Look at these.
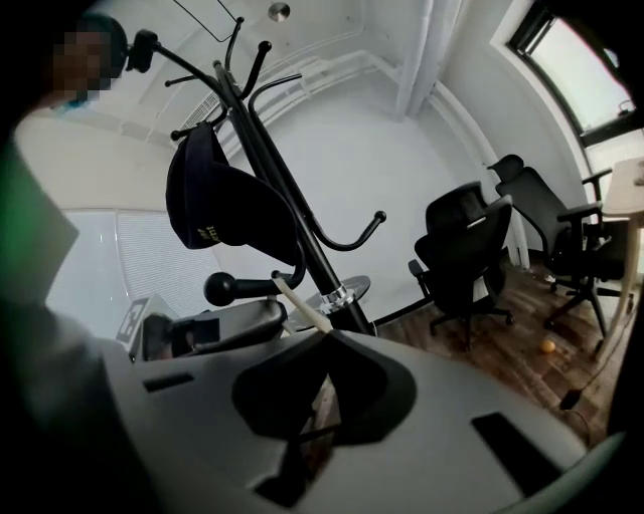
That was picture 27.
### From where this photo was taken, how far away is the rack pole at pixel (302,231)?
0.19 m

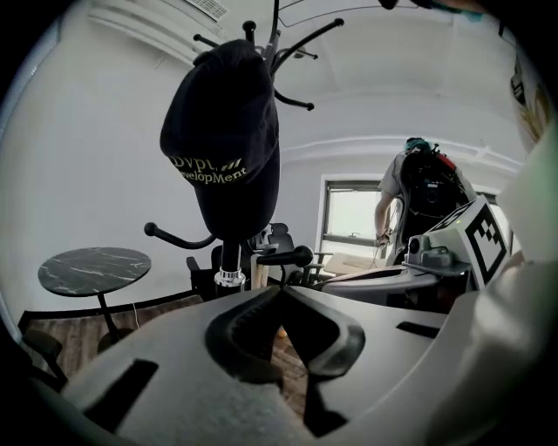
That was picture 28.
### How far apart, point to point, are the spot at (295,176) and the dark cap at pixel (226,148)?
1.99 m

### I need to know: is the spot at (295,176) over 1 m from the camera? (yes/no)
yes

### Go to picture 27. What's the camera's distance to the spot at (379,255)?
1.49 m

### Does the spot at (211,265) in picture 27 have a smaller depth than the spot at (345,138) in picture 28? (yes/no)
no

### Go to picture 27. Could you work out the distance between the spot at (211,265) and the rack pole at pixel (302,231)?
2.00 m

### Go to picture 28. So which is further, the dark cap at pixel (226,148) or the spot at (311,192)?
the spot at (311,192)

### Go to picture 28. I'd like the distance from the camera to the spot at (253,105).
0.09 m

